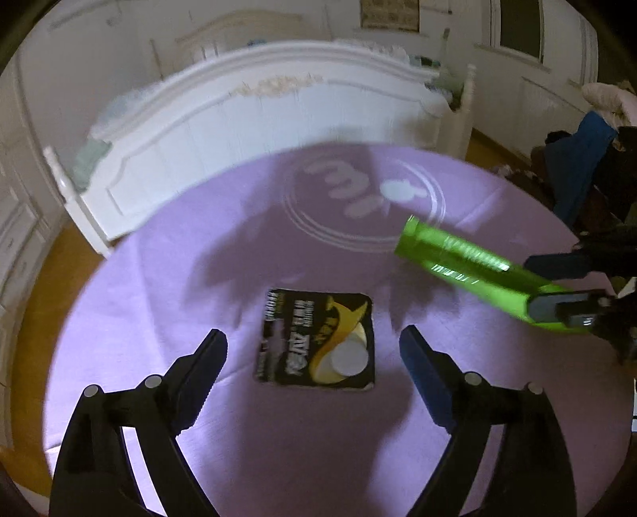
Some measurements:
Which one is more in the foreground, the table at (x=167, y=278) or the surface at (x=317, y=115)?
The table at (x=167, y=278).

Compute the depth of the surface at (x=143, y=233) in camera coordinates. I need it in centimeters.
About 18.6 cm.

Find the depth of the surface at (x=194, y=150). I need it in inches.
About 29.2 in.

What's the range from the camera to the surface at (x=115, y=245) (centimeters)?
About 90.8 cm.

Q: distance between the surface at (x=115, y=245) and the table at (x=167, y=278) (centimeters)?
About 114.4 cm.

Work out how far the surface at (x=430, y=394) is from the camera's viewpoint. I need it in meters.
About 0.074 m.

